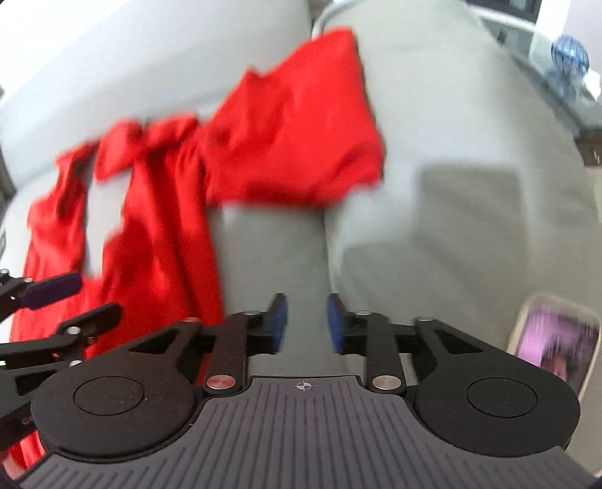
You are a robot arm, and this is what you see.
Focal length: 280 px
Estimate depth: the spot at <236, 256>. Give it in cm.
I'd say 28.1 centimetres.
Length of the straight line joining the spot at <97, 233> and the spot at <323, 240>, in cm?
Roughly 33.2 centimetres.
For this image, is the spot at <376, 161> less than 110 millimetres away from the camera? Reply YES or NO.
NO.
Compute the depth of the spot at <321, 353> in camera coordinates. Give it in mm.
The depth is 229 millimetres.
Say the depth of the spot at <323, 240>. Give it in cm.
The camera is 27.6 centimetres from the spot at <323, 240>.
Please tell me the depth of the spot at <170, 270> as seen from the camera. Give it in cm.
It's roughly 25.6 centimetres from the lens.
